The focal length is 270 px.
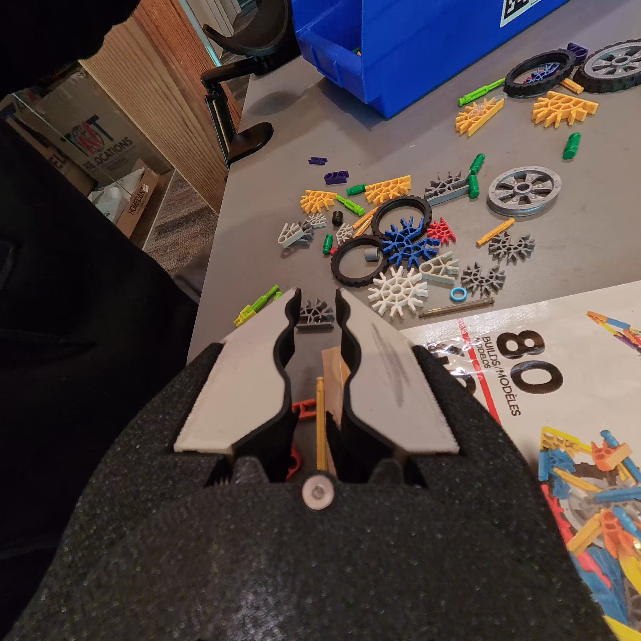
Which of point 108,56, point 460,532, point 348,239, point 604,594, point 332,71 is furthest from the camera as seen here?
point 108,56

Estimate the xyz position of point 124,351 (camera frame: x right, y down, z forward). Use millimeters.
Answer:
(-155, 24, 212)

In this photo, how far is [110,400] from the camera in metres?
0.193

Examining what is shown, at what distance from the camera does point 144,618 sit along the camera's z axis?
0.123 ft

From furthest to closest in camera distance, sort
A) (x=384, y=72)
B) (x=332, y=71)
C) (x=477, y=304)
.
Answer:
(x=332, y=71) → (x=384, y=72) → (x=477, y=304)

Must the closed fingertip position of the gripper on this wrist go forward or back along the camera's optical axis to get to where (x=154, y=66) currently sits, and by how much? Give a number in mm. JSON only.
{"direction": "forward", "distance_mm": 362}

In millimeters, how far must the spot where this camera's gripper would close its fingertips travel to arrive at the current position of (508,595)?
129

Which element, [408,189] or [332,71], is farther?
[332,71]

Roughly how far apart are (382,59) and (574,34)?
0.159m

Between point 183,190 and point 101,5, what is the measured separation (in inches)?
90.60

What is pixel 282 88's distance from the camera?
0.412 meters

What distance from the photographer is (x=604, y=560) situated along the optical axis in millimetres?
94

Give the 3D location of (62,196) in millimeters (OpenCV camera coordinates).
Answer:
(-205, -98, 213)

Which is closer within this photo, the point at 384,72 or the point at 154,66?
the point at 384,72

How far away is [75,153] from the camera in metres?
2.301

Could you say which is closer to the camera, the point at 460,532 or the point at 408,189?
the point at 460,532

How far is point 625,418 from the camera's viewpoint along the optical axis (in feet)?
0.357

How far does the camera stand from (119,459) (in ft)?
0.198

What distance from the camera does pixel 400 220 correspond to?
0.209 meters

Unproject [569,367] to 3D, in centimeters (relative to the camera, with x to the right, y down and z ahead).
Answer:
(11.4, 2.1, 12.3)

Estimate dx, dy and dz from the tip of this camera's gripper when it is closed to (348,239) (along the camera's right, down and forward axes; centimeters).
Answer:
(2.1, -4.9, 6.0)

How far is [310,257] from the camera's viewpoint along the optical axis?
22.9cm

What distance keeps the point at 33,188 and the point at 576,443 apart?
347mm

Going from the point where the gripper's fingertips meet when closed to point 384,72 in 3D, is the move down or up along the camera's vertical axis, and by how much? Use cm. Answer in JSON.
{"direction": "up", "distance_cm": 20.1}

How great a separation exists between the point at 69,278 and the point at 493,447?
264 mm

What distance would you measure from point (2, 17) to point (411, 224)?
0.344m

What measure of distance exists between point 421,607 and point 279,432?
0.139 ft
